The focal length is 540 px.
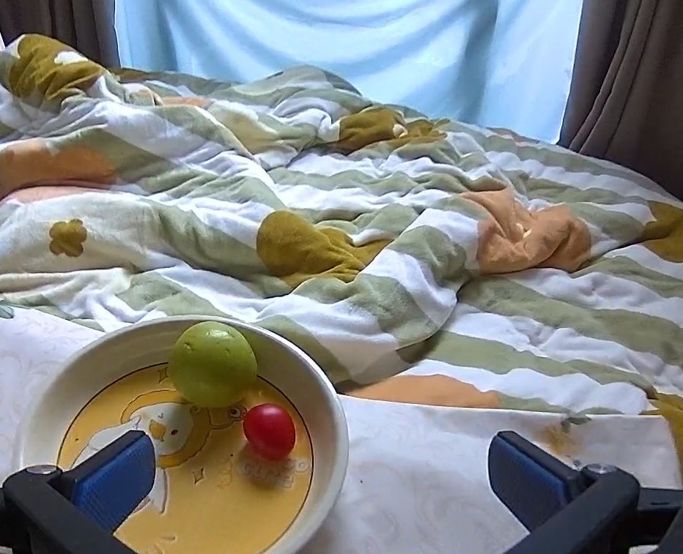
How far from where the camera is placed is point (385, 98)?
1.426 metres

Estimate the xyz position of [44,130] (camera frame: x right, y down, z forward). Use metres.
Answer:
(-0.562, -0.288, 0.908)

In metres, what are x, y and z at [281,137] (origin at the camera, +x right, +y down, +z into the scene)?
(-0.114, -0.269, 1.023)

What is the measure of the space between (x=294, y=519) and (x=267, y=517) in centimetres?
1.6

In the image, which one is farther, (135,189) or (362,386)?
(135,189)

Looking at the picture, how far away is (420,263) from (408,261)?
1.7 cm

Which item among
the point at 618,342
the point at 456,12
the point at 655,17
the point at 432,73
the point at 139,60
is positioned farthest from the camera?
the point at 139,60

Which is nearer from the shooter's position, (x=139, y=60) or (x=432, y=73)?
(x=432, y=73)

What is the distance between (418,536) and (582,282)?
1.967ft

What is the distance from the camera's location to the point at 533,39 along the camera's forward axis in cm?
124.9

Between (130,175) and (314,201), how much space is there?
32.1cm

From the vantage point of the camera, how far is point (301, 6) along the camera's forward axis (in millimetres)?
1337

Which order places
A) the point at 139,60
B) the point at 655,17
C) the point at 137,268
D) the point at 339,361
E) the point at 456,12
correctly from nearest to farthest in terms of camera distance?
the point at 339,361
the point at 137,268
the point at 655,17
the point at 456,12
the point at 139,60

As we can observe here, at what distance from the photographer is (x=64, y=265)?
72.0 cm

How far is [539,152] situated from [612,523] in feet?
3.751

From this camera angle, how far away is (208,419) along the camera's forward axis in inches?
12.93

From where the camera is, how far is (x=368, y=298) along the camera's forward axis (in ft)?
2.003

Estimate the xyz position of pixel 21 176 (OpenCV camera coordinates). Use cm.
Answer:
(-56.6, -18.7, 84.5)

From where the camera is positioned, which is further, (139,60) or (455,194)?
(139,60)

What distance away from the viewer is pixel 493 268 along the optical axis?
2.534 feet

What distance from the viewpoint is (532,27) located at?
4.040ft

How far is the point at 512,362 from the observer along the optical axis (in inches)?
24.91

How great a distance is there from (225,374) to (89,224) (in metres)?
0.544
